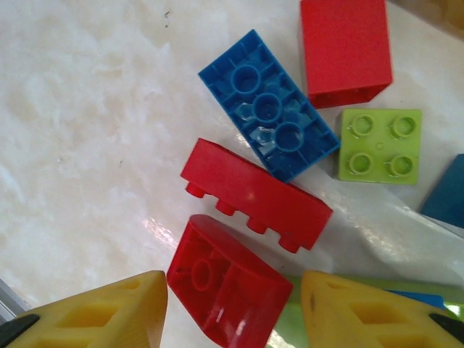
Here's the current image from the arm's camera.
**Question:** If the image is revealed gradually from the bottom up, which of the small red studded plastic brick at pixel x=229, y=290 or the blue brick at pixel x=286, y=132 appears last?
**Answer:** The blue brick

**Question:** After mirroring the image top-to-bottom, which would appear higher, the small red studded plastic brick at pixel x=229, y=290 or the blue brick at pixel x=286, y=132?
**Answer:** The small red studded plastic brick

